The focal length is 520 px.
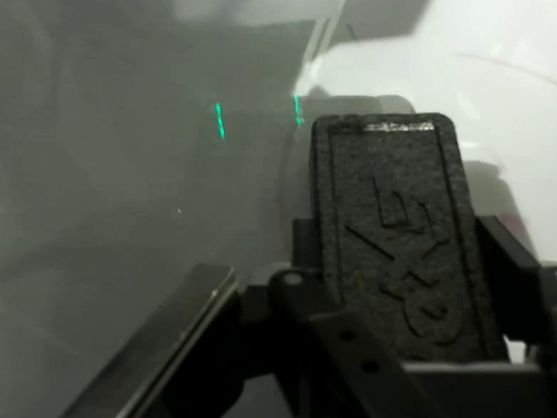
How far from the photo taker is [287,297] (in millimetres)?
114

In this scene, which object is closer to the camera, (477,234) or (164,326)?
(164,326)

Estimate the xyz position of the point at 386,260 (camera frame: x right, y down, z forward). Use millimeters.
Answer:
(31, 15, 150)

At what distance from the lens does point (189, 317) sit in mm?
107

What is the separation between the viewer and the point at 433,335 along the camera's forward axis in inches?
5.36

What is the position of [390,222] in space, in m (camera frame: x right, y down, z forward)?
(0.034, 0.004, 0.158)

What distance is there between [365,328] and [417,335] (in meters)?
0.045

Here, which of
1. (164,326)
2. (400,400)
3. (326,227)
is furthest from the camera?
(326,227)

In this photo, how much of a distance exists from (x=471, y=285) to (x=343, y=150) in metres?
0.061

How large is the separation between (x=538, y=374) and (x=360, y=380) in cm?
3.5

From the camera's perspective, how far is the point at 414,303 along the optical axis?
0.141 meters

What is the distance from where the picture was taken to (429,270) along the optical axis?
0.147 metres

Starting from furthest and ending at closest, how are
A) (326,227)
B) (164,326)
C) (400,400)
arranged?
(326,227)
(164,326)
(400,400)

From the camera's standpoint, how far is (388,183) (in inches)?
6.61

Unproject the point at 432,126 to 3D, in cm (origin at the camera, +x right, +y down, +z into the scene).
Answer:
(5.4, -2.9, 18.1)

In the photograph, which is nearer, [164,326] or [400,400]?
[400,400]

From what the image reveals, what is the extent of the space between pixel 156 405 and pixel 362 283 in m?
0.075

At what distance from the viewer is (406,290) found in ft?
0.473

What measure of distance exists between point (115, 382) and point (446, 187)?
117 millimetres

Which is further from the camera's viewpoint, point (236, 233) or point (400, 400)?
point (236, 233)

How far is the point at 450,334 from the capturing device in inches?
5.35

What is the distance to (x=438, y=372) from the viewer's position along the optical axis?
93 mm

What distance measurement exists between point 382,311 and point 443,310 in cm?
1.6
